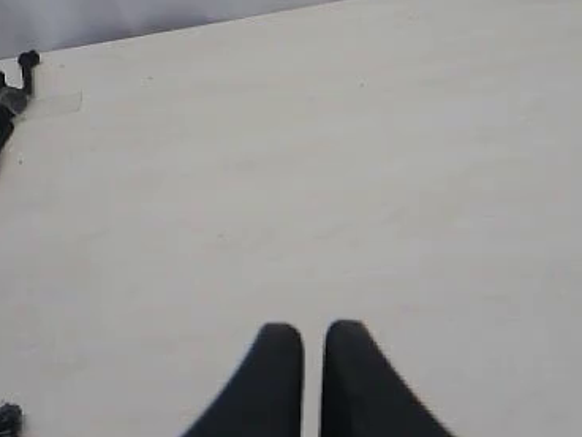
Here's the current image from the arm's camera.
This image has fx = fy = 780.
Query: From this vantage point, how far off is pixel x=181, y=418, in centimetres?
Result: Roughly 34.9 centimetres from the viewpoint.
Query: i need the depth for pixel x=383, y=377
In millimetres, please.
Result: Approximately 98 millimetres.
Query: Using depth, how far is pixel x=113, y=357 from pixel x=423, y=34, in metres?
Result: 0.364 metres or so.
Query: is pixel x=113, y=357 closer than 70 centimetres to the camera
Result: Yes
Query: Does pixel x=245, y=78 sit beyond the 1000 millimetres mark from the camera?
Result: No
